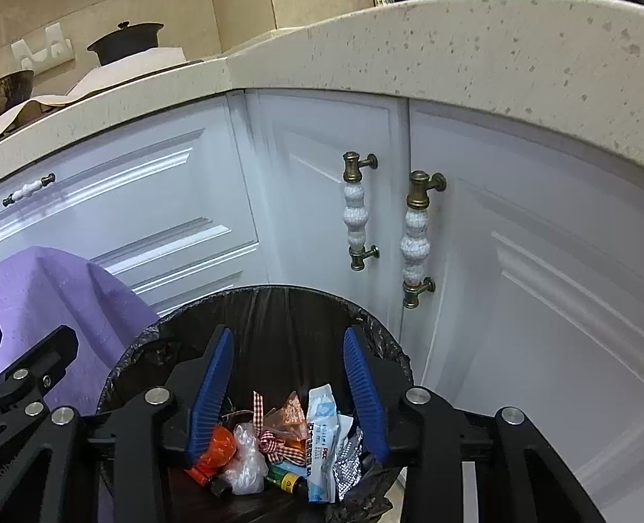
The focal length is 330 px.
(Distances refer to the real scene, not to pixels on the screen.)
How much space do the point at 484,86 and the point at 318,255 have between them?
0.385 m

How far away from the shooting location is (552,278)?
0.524ft

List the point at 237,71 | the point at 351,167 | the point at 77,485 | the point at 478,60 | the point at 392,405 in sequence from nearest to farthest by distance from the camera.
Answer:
the point at 77,485 < the point at 392,405 < the point at 478,60 < the point at 351,167 < the point at 237,71

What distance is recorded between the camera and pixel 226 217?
0.622 m

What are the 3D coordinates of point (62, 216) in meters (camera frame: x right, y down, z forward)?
(-0.462, -0.080, 0.443)

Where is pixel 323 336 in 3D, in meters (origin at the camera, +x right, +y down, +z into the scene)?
(0.002, 0.079, 0.337)

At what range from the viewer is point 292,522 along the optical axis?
237 mm

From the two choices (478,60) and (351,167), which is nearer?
(478,60)

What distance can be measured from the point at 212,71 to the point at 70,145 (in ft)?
0.901

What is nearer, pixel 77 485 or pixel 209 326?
pixel 77 485

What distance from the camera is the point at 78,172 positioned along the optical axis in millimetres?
427

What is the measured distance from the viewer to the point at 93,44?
0.494 m

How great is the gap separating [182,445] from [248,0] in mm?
845

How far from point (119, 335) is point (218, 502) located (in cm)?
36.4

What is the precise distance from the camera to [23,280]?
0.275 meters

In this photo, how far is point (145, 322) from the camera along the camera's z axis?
21.72 inches

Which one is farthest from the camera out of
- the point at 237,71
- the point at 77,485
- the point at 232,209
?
the point at 232,209

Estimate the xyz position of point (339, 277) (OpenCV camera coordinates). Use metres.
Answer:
(0.024, 0.022, 0.438)

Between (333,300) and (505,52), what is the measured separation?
0.851 ft

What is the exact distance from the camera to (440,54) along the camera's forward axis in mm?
137

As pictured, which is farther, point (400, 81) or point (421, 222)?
point (421, 222)

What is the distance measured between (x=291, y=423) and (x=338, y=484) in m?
0.086

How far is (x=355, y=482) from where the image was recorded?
0.272 meters
